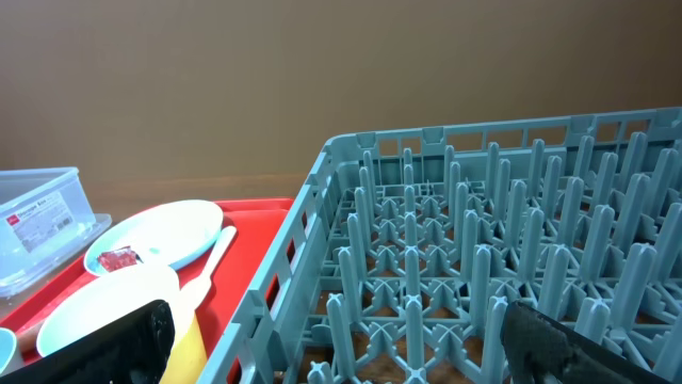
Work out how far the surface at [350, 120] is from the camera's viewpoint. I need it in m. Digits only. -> 0.61
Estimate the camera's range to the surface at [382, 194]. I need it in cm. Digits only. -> 52
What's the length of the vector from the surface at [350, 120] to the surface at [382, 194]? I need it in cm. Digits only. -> 17
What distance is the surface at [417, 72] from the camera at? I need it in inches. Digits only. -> 22
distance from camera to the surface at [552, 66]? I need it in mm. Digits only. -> 519
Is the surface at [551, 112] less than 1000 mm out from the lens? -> yep
